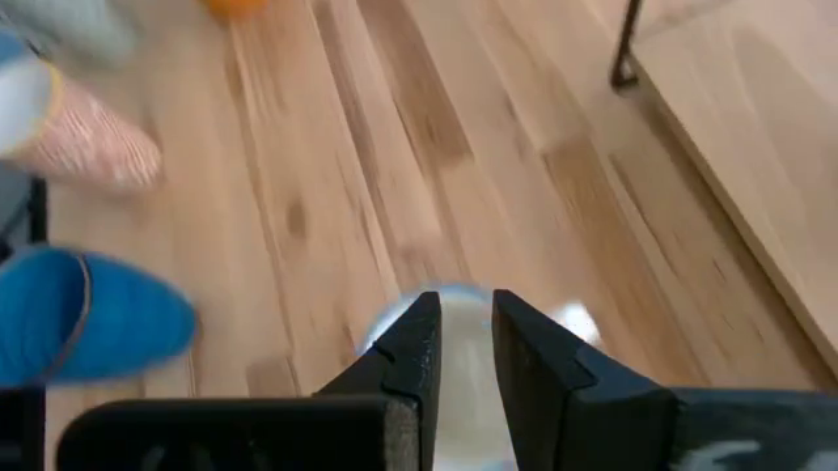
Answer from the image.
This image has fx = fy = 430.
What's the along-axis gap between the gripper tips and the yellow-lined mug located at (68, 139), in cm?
22.3 cm.
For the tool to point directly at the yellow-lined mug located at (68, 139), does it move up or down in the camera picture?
Up.
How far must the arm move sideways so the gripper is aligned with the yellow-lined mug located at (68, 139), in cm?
27.9 cm to the left.
